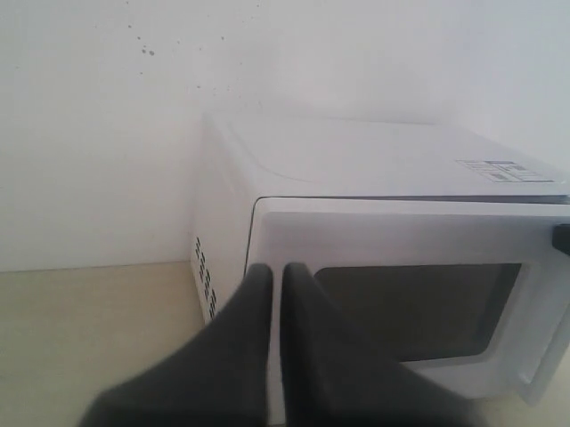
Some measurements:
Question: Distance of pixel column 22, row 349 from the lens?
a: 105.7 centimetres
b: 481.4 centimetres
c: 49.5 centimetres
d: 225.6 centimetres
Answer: c

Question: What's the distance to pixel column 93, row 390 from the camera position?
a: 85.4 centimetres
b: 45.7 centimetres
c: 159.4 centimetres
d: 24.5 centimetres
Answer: b

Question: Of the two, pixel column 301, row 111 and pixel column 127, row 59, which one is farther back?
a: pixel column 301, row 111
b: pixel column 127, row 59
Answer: a

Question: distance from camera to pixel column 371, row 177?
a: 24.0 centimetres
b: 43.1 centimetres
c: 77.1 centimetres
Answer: b

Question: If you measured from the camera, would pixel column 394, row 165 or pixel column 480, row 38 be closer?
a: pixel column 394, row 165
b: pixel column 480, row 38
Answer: a

